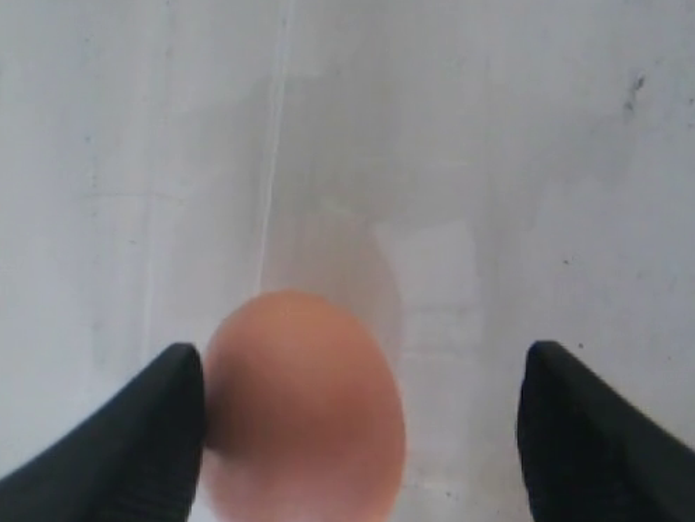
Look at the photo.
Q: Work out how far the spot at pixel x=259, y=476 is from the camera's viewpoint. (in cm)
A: 12.4
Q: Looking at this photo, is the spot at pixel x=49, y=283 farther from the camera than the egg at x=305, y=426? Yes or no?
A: Yes
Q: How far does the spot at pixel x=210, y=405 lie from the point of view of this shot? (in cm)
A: 12.9
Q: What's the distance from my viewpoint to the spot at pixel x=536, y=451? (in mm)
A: 113
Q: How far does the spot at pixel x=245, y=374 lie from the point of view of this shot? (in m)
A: 0.128
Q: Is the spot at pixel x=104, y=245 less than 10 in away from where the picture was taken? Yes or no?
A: Yes
